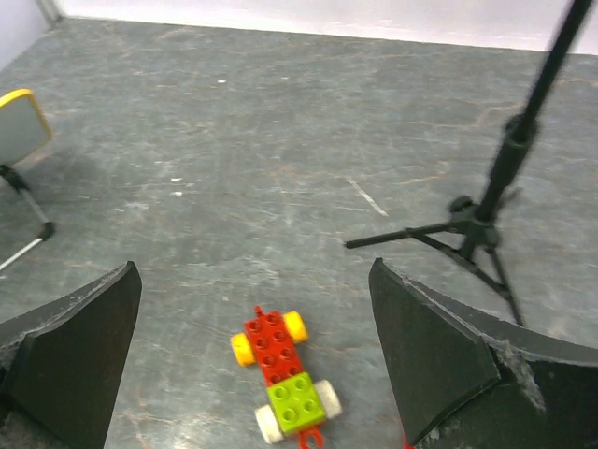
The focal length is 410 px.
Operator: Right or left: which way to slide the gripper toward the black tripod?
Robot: right
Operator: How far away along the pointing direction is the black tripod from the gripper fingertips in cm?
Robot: Roughly 12.6 centimeters.
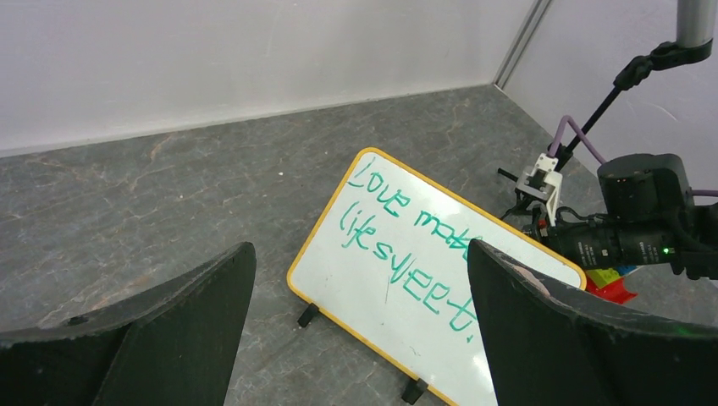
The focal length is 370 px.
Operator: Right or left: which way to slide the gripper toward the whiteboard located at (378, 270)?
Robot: right
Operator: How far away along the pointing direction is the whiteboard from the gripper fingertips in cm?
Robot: Roughly 14.0 centimeters.
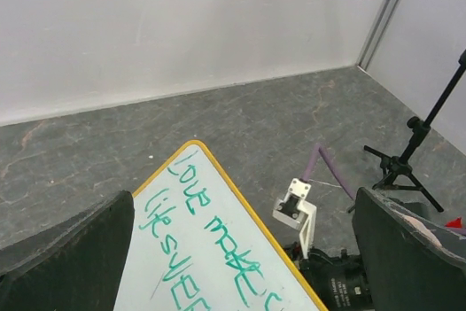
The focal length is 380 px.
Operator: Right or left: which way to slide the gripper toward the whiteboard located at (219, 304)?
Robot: left
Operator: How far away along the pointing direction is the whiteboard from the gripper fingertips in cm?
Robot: Roughly 4.5 centimeters.
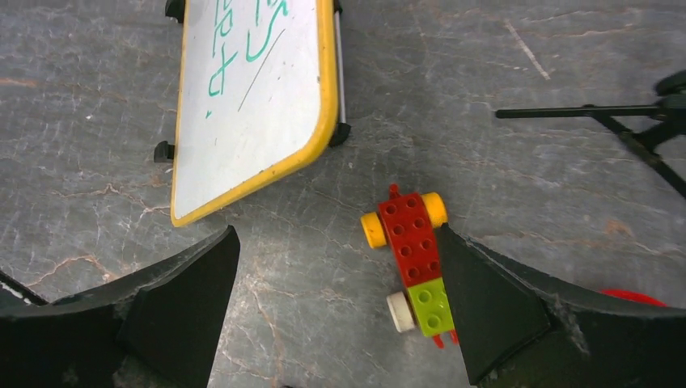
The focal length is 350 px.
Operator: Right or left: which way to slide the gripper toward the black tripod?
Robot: right
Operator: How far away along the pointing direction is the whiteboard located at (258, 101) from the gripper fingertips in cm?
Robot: Roughly 7.0 centimeters.
